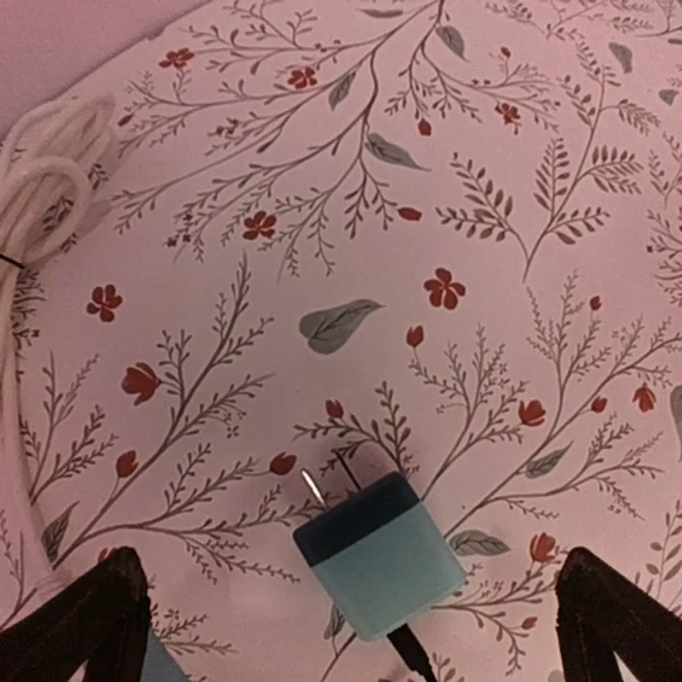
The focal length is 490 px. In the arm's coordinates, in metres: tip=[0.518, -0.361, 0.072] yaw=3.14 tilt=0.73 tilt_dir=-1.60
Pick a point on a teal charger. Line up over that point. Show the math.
Teal charger: pixel (375, 550)
Going straight down, the gripper lands at: (347, 550)
Error right in the image ≈ 0.008 m
Error up in the image ≈ 0.000 m
Image right, in the arm's axes = (cos(yaw), sin(yaw)) = (cos(3.14), sin(3.14)) = (-1.000, 0.002)
Image up, in the arm's axes = (-sin(yaw), cos(yaw)) = (-0.002, -1.000)
Move = error right × image right + error up × image up = 0.008 × (-1.000, 0.002) + 0.000 × (-0.002, -1.000) = (-0.008, 0.000) m
New position = tip + move = (0.518, -0.361) + (-0.008, 0.000) = (0.510, -0.361) m
Distance to move = √((-0.008)² + 0.000²) = 0.008 m
Lined up to begin with (within 0.02 m)? 0.008 < 0.02, so yes
